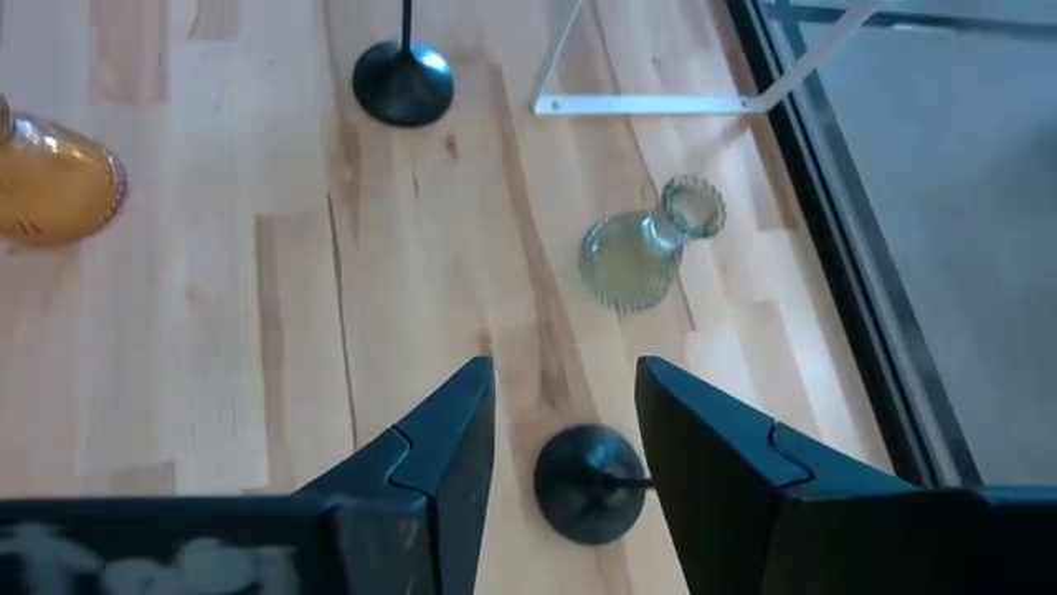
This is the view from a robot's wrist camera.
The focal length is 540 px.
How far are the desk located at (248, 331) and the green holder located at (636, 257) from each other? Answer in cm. They're about 23.1cm apart.
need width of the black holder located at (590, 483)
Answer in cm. 6.8cm or so.
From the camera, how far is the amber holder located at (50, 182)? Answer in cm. It's 27.3cm away.
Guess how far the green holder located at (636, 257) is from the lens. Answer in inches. The depth is 13.1in.
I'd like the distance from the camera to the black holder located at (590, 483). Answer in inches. Depth: 12.0in.
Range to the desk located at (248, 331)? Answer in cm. Around 30.2cm.
